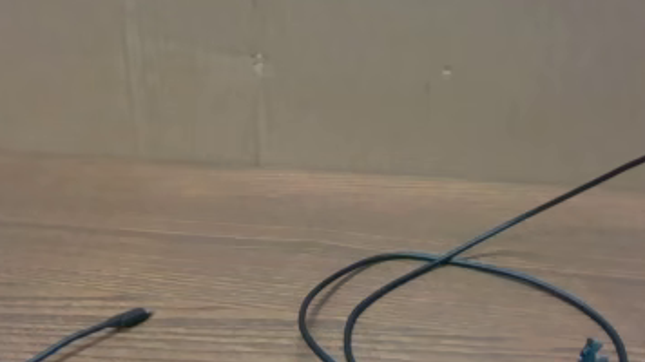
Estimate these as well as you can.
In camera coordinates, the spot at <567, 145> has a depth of 603 mm.
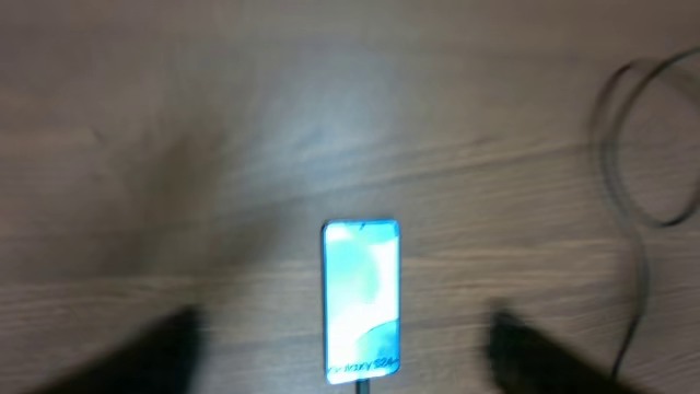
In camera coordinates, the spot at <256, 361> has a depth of 331 mm.
